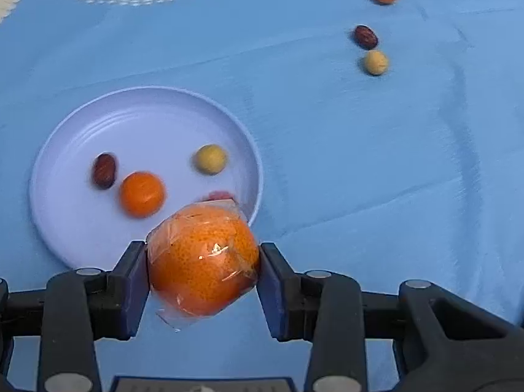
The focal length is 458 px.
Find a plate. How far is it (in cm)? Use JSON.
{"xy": [72, 156], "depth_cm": 41.0}
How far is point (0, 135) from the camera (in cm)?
43.4
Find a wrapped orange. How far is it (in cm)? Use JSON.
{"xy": [204, 267], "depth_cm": 12.8}
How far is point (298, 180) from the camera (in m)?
0.41
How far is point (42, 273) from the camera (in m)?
0.35
